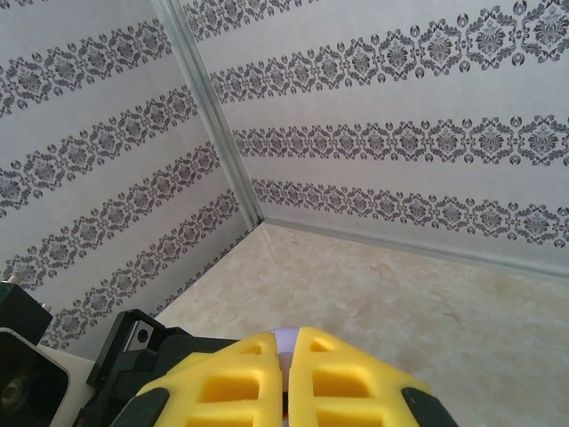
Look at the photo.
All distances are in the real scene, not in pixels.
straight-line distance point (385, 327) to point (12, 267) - 622 millimetres
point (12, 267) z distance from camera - 586 millimetres
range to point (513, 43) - 412 millimetres
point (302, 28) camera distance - 575 millimetres
